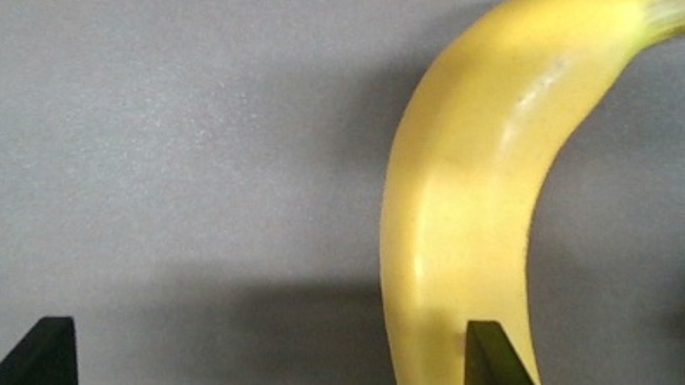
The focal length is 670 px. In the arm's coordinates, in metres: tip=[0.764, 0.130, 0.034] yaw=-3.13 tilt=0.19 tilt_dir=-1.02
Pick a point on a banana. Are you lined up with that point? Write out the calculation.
Banana: at (481, 200)
Spot straight below the gripper: (289, 323)
Offset right in the picture ≈ 0.051 m
Offset up in the picture ≈ 0.038 m
Picture right, in the arm's axes = (cos(yaw), sin(yaw)) = (cos(-3.13), sin(-3.13)) = (-1.000, -0.012)
Picture up, in the arm's axes = (-sin(yaw), cos(yaw)) = (0.012, -1.000)
Move = offset right · picture right + offset up · picture up = 0.051 · (-1.000, -0.012) + 0.038 · (0.012, -1.000) = (-0.051, -0.039) m
New position = tip + move = (0.764, 0.130) + (-0.051, -0.039) = (0.713, 0.091) m
Distance to move = √((-0.051)² + (-0.039)²) = 0.064 m
Lined up (within 0.02 m)? 0.064 ≥ 0.02, so no
